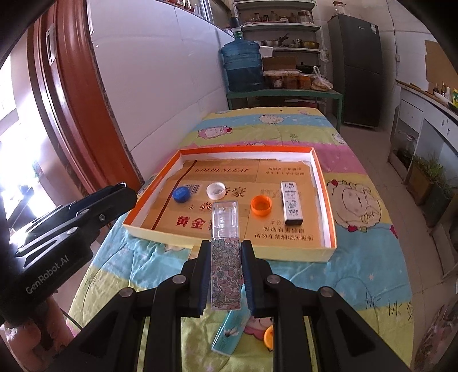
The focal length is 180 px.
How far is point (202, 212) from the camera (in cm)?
27.5
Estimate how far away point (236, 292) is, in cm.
10.2
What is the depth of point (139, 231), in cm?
23.6
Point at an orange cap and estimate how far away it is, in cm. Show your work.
Position in the image: (261, 203)
Edges: (250, 205), (271, 205)
Span in the image = 271 - 250 = 21 px
Physical span ≈ 3.2 cm
Distance from the camera = focal length * physical span / span in the image = 180 * 3.2 / 21 = 27.4 cm
